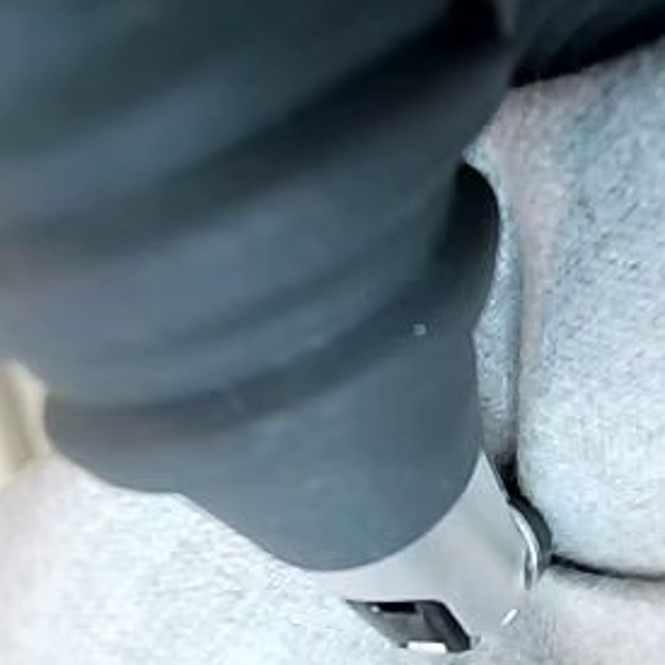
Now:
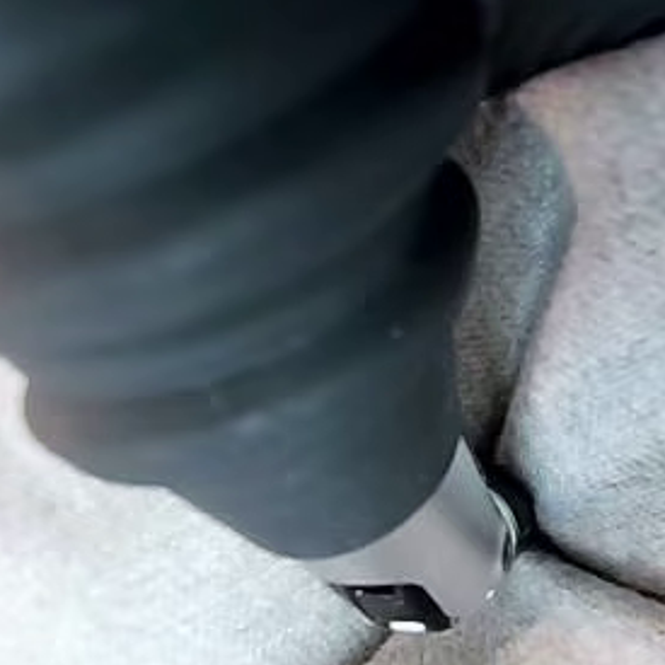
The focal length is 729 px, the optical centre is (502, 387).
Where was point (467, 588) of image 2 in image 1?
moved
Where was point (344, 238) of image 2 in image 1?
on the gripper
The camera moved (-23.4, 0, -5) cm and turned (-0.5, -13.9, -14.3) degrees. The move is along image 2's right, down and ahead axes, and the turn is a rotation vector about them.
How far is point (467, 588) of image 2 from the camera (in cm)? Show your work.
Match in image 1: it moved, so can't triangulate
Depth by eye ≈ 10.2 cm
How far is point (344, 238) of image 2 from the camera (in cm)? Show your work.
Match in image 1: it moves with the camera, so can't triangulate
Depth by eye ≈ 6.8 cm
